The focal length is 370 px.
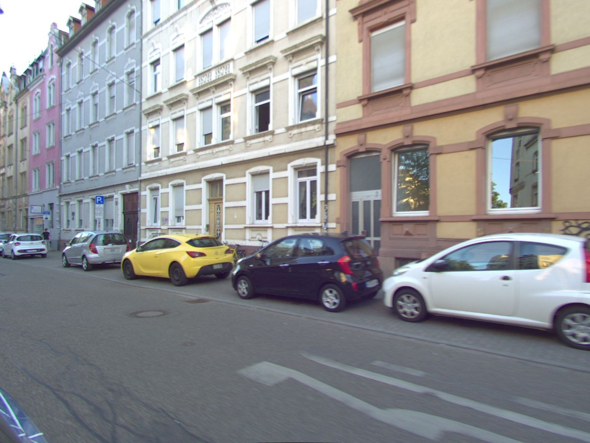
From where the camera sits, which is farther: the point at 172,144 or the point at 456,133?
the point at 172,144

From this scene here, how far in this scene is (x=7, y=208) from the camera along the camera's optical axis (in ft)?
134

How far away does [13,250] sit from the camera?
21.5 metres

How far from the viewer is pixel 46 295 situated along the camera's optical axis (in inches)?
350

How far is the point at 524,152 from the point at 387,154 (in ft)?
16.6

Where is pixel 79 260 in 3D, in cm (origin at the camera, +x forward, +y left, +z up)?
(1525, 890, -157)

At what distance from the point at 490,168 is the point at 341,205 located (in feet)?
14.6

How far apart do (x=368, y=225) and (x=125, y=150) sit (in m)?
17.3

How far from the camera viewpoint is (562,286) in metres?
4.87

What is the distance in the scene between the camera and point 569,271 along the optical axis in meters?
4.81

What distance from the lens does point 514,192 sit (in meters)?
12.7

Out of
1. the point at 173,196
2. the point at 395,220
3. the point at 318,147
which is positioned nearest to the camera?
the point at 395,220

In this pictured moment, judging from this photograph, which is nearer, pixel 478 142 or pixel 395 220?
pixel 478 142

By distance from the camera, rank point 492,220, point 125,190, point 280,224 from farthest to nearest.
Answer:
point 125,190 → point 280,224 → point 492,220

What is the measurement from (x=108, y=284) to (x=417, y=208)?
10.3 m

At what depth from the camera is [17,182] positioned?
39049 millimetres

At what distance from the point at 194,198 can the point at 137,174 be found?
5.96 metres

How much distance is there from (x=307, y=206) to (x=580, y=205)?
7906 millimetres

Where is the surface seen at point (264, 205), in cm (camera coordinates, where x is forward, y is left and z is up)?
(1486, 122, 64)

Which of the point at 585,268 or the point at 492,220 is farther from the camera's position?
the point at 492,220

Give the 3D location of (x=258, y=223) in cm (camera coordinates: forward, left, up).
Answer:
(1506, 149, -6)

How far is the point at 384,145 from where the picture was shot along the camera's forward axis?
1111cm

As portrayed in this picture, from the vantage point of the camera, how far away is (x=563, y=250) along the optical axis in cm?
573
